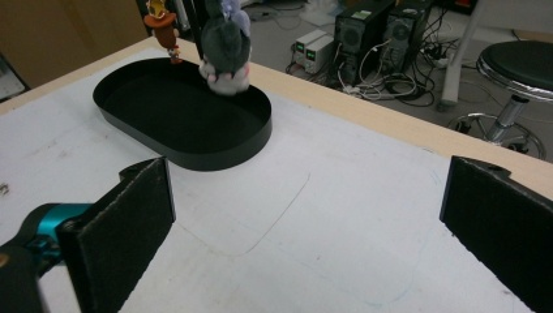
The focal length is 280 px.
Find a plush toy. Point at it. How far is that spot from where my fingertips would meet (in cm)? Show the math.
Where the fingertips would meet: at (298, 172), depth ≈ 11.2 cm
Plush toy: at (224, 31), depth ≈ 32.1 cm
Forward = object depth - fingertip depth = 32.1 - 11.2 = 20.9 cm
Right of the fingertips ≈ -6.7 cm
Down from the fingertips ≈ -14.7 cm
Straight-line distance = √(forward² + right² + down²) = √(20.9² + (-6.7)² + (-14.7)²) = 26.4 cm
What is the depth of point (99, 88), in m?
0.44
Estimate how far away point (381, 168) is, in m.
0.33
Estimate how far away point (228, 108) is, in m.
0.42
